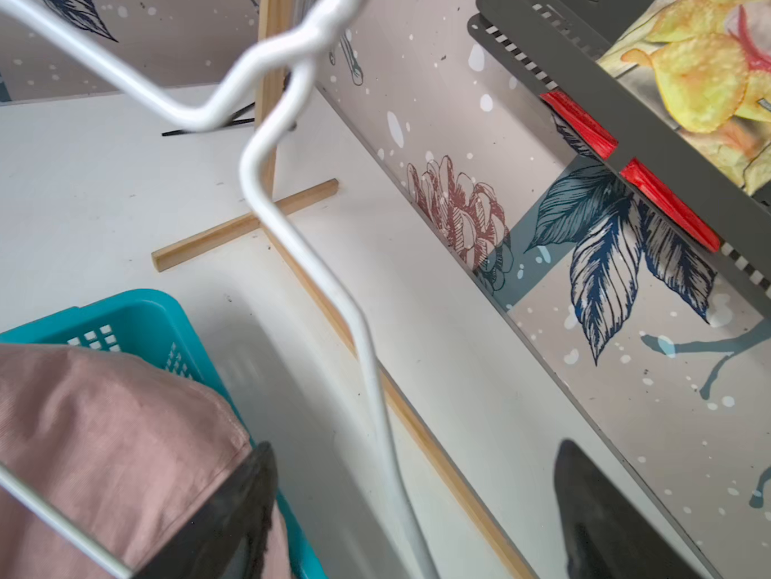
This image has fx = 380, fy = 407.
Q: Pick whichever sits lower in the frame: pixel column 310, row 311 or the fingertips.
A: the fingertips
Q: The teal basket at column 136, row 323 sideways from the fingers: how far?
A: left 0.247 metres
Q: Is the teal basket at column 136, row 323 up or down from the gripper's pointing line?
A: down
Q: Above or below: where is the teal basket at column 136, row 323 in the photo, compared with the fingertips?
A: above
